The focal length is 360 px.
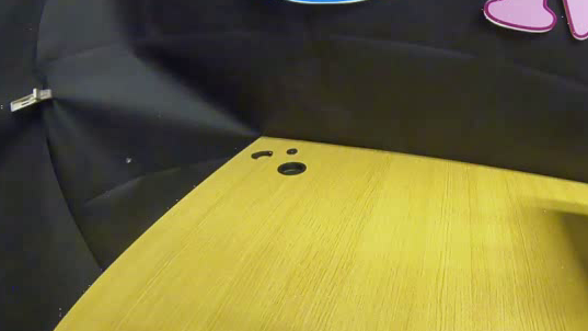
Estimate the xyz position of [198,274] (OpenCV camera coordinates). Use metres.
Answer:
(-0.128, 0.147, 0.417)

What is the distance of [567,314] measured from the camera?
0.27 metres

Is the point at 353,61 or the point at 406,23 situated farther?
the point at 353,61

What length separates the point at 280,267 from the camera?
0.42 meters

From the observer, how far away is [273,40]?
622 mm

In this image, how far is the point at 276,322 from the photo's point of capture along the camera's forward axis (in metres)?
0.34

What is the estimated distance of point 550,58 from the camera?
1.427 ft

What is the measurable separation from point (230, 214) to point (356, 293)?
26.0 centimetres

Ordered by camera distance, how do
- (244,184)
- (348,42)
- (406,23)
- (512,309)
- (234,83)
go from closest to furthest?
(512,309) < (406,23) < (348,42) < (244,184) < (234,83)

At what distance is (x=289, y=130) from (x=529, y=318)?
60.0 centimetres

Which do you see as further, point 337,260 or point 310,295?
point 337,260

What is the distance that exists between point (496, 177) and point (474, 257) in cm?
28.2

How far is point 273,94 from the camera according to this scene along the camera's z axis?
2.315ft

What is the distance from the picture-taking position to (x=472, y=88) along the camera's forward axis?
532 mm

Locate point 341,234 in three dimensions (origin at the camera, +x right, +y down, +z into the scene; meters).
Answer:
(0.064, 0.108, 0.477)

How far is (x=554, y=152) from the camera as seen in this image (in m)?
0.53

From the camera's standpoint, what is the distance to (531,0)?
15.63 inches

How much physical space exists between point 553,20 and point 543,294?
46.9 cm

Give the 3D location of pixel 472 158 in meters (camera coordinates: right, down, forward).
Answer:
(0.341, -0.023, 0.617)

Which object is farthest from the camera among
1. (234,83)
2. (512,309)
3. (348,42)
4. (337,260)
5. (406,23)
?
(234,83)

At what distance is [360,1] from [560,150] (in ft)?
1.57

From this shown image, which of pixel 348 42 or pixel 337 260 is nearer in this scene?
pixel 337 260

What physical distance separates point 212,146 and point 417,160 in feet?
1.51
